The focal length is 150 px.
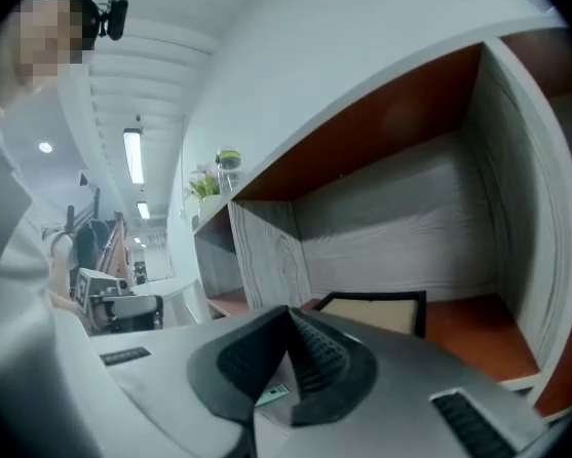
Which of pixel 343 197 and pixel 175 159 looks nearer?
pixel 343 197

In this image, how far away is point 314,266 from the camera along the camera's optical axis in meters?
0.285

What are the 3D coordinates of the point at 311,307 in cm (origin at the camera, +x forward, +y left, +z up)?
(25.3, -4.4, -13.8)

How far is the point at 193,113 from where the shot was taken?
99.2 centimetres

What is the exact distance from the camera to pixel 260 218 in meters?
0.251

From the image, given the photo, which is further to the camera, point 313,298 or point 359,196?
point 313,298

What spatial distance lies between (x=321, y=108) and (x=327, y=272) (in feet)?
0.976

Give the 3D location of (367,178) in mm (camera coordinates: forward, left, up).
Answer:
(202, -117, 73)

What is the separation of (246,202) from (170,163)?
2.709 meters

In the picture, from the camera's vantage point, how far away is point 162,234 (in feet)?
11.439

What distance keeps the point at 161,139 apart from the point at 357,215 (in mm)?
2453

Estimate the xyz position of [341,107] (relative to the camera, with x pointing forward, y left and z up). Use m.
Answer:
(0.089, -0.039, 0.086)

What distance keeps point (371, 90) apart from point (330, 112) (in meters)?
0.033

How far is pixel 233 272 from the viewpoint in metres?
0.492

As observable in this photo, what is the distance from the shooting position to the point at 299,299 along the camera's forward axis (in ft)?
0.886

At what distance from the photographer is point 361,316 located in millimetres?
178

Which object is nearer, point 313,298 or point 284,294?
point 284,294

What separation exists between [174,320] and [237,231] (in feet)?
2.757

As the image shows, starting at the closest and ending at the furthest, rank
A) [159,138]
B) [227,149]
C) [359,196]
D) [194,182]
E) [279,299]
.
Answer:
[359,196] → [279,299] → [227,149] → [194,182] → [159,138]

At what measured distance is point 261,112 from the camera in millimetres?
356

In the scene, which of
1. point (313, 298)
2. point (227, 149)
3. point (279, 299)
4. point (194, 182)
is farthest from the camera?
point (194, 182)

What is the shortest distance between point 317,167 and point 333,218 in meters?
0.097

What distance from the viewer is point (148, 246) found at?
3187 mm
